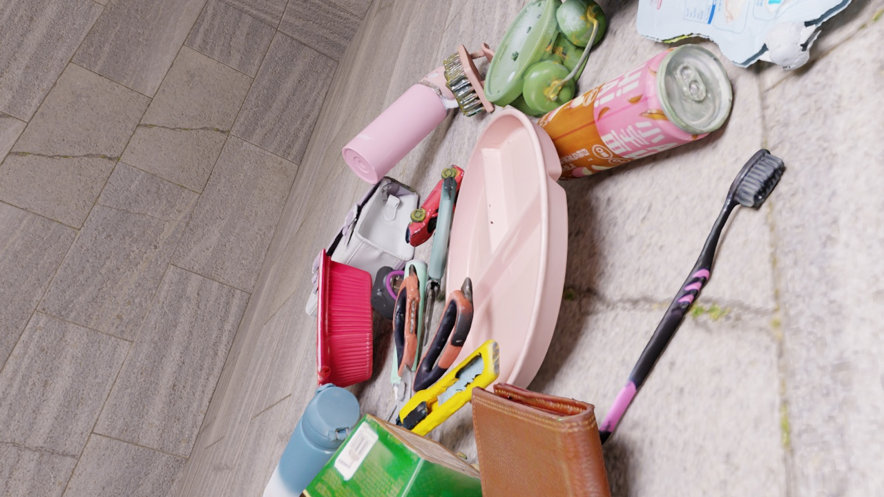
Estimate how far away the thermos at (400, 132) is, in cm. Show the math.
Edges: (352, 171), (447, 87)
Real size across the line of sight: about 17.6 cm
Size in pixels = sqrt((447 - 352)^2 + (171 - 87)^2) = 127 px
Focal length: about 630 px
Distance from the camera = focal length * real size / size in pixels = 630 * 17.6 / 127 = 87.3 cm
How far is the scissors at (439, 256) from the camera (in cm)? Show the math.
Edges: (449, 168), (427, 340)
Real size across the line of sight: about 17.6 cm
Size in pixels = sqrt((449 - 427)^2 + (340 - 168)^2) = 173 px
Distance from the camera = focal length * real size / size in pixels = 630 * 17.6 / 173 = 64.1 cm
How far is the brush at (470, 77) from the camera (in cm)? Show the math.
Edges: (464, 45), (464, 115)
Real size across the line of sight: about 9.0 cm
Size in pixels = 115 - 45 = 70 px
Distance from the camera = focal length * real size / size in pixels = 630 * 9.0 / 70 = 81.0 cm
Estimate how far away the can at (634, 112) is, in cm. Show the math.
Edges: (555, 149), (726, 75)
Real size across the line of sight: about 12.9 cm
Size in pixels = sqrt((726 - 555)^2 + (149 - 75)^2) = 186 px
Distance from the camera = focal length * real size / size in pixels = 630 * 12.9 / 186 = 43.7 cm
